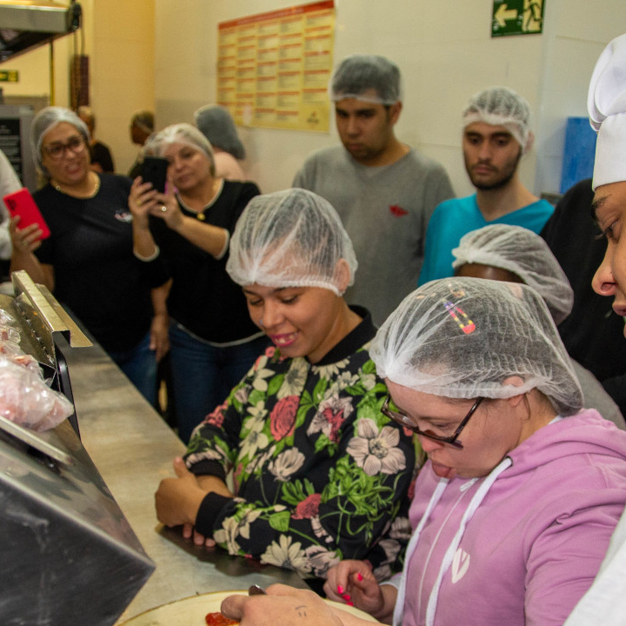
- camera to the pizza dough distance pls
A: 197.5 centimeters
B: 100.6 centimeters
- B
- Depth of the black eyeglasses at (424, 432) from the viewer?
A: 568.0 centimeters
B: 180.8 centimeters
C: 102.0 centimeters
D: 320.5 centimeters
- C
